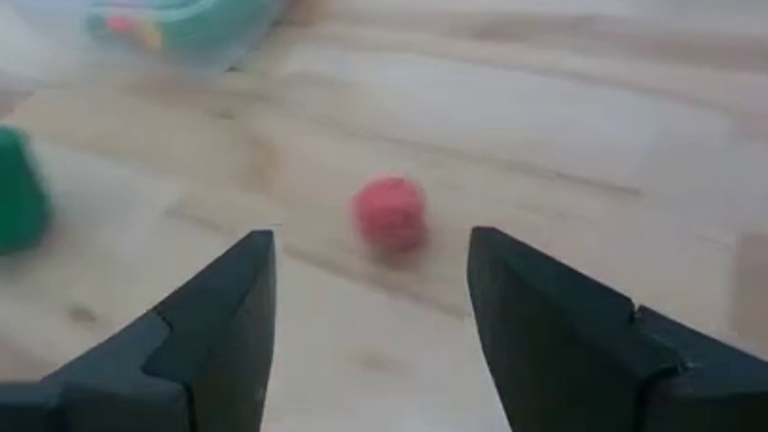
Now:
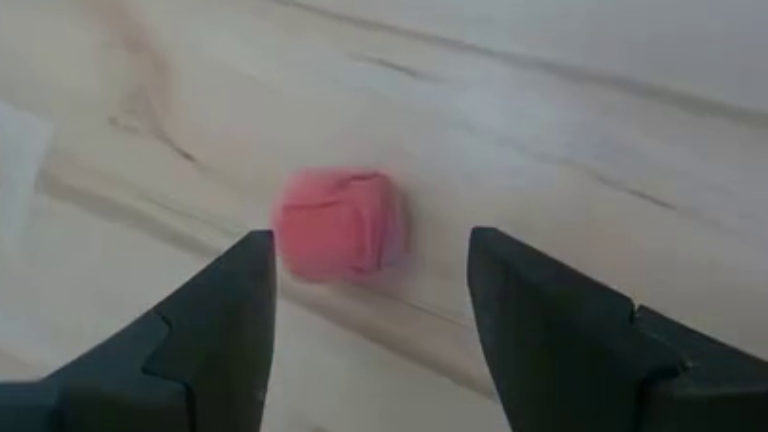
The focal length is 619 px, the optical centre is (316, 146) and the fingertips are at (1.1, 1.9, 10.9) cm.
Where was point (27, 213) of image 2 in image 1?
[153, 228]
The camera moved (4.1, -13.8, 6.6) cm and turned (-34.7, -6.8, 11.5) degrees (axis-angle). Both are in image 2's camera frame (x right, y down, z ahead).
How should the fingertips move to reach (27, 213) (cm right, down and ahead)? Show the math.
Match in image 1: (153, 228)
Lens distortion: small
Without the rotation = (153, 228) rotated by (34.7, 6.8, -11.5) degrees = (200, -138)
Disparity in y = -138 - 213 = -351 px
Pixels from centre = -138 - 146 = -284 px
Depth = (focal length * move down - pixels from centre * move ahead) / disparity = (619 * (-13.8) - (-284) * 6.6) / (-351) = (-8542.2 - (-1874.4)) / (-351) = -6667.8 / (-351) = 19.0 cm
Right of the camera = (x - centre x) * depth / focal length = (27 - 316) * 19.0 / 619 = -8.9 cm
Down from the camera = (y - centre y) * depth / focal length = (213 - 146) * 19.0 / 619 = 2.1 cm
From the fingertips = (right, down, depth) - fingertips = (-8.9, 2.1, 19.0) - (1.1, 1.9, 10.9) = (-10.0, 0.2, 8.1) cm
Between the fingers? no
